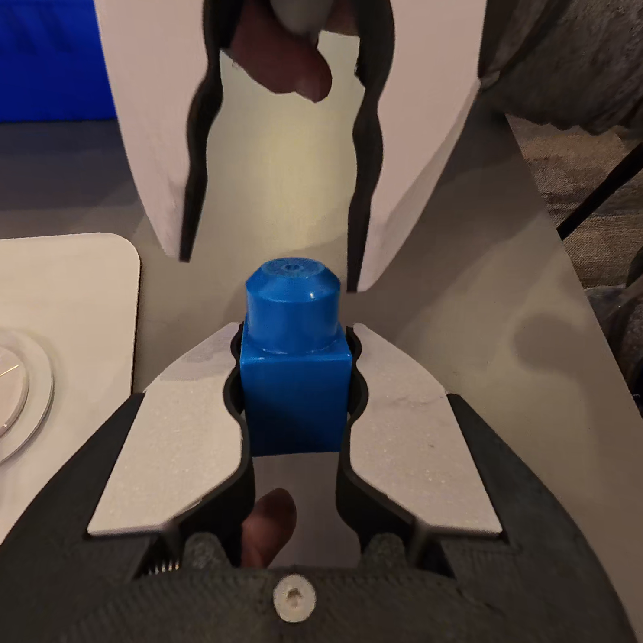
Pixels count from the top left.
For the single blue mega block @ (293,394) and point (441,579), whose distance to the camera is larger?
Looks like the single blue mega block @ (293,394).
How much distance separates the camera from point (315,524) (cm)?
It's 16.9 cm away.
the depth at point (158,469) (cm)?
Looks like 6.6 cm.
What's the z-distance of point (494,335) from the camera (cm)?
Approximately 22.9 cm.
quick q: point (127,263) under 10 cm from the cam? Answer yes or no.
No
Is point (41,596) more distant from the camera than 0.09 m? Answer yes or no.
No
